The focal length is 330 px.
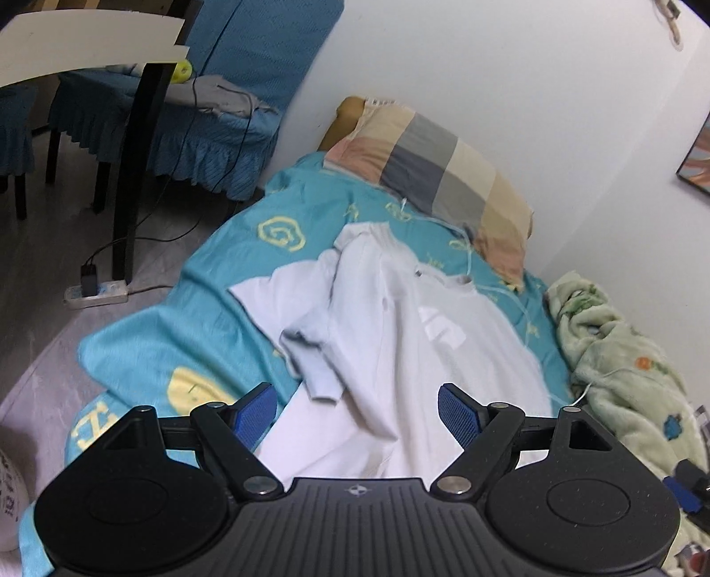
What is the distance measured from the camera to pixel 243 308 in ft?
1.071

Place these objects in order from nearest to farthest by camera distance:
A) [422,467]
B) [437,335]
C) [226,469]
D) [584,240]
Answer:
1. [226,469]
2. [422,467]
3. [437,335]
4. [584,240]

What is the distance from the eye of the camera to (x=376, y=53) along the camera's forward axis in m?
0.913

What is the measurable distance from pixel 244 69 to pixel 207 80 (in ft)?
0.677

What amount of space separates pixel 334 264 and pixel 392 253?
15.5 cm

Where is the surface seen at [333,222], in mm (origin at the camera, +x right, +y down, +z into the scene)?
(-44, -156, 573)

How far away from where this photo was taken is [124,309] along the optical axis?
26.62 inches

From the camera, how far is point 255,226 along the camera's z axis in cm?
46.5

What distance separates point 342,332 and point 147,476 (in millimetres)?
306

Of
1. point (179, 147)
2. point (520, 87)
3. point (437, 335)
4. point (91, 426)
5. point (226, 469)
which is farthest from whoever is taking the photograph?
point (520, 87)

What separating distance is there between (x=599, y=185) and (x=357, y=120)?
1.083 metres

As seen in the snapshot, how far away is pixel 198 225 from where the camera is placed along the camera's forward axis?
3.288 feet

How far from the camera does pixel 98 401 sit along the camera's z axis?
8.41 inches

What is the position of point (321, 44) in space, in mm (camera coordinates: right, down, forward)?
(-131, -960, 904)

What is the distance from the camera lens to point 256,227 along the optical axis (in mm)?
461

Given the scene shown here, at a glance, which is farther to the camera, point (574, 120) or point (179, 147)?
point (574, 120)

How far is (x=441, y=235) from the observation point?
2.710ft

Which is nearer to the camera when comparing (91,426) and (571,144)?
(91,426)

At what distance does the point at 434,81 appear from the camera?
3.135 feet

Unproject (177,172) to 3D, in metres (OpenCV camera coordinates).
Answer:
(-0.514, -0.391, 0.780)

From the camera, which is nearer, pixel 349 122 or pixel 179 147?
pixel 179 147

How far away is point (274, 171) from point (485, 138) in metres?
0.831

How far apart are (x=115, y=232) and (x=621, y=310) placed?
155.5 cm
